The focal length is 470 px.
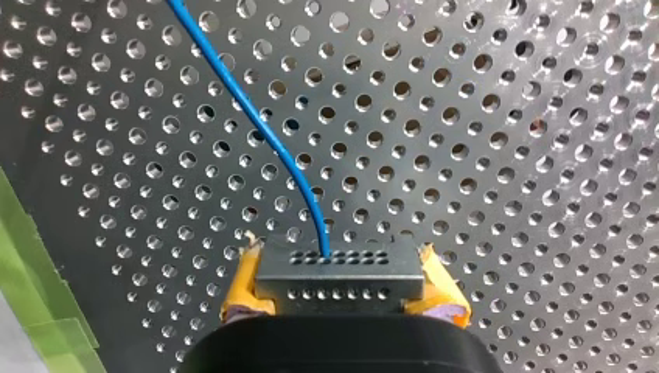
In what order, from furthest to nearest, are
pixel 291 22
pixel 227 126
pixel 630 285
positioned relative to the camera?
pixel 630 285, pixel 227 126, pixel 291 22

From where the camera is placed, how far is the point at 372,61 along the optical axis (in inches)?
9.11

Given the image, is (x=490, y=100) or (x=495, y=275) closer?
(x=490, y=100)

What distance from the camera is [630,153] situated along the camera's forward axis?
0.799ft

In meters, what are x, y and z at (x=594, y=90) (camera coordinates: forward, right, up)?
(0.236, 0.132, 0.055)

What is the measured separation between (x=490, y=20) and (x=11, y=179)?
0.268 m

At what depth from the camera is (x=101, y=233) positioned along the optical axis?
27.3 cm

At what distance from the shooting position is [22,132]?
0.252 meters

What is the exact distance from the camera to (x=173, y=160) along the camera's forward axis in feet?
0.836

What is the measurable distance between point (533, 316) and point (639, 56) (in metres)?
0.153

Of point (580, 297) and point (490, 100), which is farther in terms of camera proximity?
point (580, 297)

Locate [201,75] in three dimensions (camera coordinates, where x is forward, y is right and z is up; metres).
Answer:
(0.237, -0.066, 0.063)

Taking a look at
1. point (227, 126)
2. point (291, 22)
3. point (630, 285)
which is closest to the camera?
point (291, 22)

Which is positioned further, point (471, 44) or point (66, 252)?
point (66, 252)

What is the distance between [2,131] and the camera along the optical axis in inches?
9.93

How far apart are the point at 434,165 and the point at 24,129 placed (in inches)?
8.68

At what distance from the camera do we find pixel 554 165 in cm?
24.8

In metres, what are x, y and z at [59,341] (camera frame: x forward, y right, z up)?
(0.305, -0.177, -0.092)

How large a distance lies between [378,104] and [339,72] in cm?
2.6

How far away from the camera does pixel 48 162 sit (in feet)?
0.847

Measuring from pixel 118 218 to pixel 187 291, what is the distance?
59 mm

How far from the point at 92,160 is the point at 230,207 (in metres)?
0.078

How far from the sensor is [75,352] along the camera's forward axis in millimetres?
308
